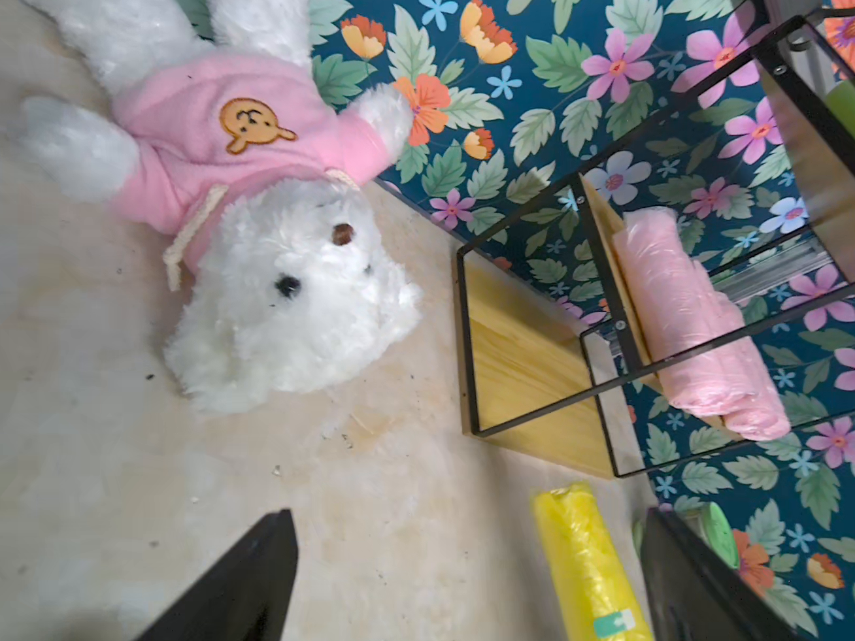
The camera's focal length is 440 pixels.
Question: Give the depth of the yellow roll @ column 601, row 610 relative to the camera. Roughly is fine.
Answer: 30 cm.

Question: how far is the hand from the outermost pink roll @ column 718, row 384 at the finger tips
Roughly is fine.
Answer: 28 cm.

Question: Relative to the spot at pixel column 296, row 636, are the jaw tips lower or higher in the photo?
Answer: Higher.

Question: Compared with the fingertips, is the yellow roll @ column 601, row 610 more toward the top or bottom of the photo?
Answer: Bottom.

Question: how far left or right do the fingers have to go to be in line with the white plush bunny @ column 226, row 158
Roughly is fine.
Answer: Left: 14 cm.

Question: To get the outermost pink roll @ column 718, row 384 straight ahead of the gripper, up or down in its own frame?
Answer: Down.

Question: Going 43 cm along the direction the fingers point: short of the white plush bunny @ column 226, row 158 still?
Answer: No.

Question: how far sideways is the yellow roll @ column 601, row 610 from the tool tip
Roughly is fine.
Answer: Right: 8 cm.

